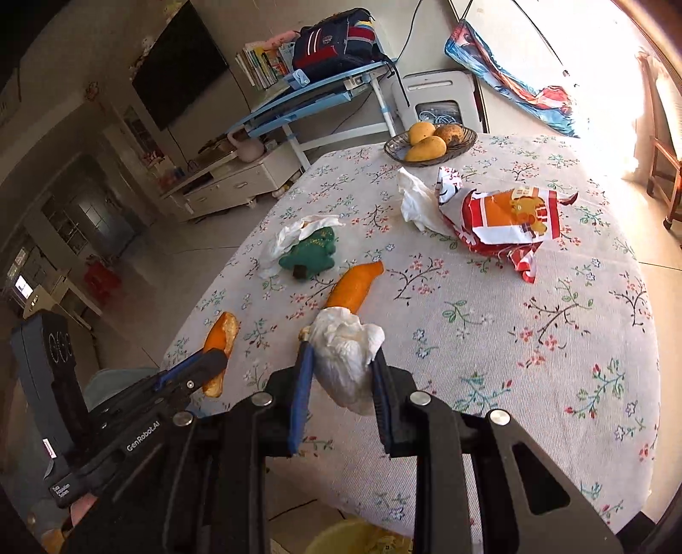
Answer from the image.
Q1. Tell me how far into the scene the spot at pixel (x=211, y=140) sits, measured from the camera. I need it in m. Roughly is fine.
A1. 1.5 metres.

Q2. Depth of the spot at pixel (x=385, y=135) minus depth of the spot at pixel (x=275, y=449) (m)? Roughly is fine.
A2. 1.2 metres.

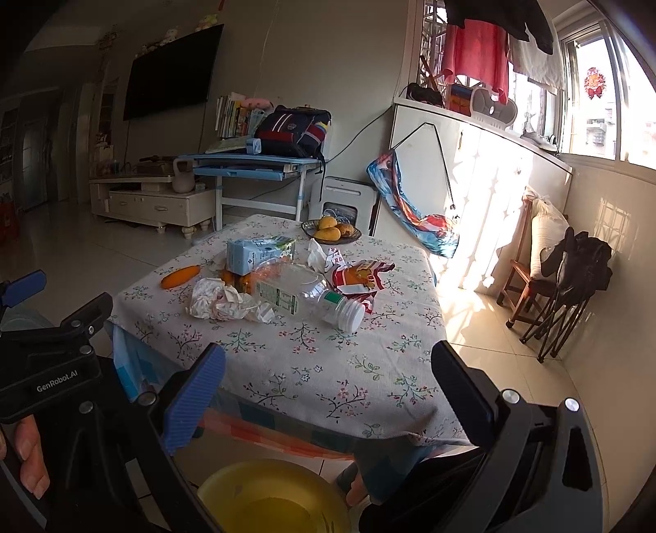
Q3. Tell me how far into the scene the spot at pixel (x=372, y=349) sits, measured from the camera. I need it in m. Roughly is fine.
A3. 0.3 metres.

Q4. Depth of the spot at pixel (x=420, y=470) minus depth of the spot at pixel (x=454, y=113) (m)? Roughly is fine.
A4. -0.7 metres.

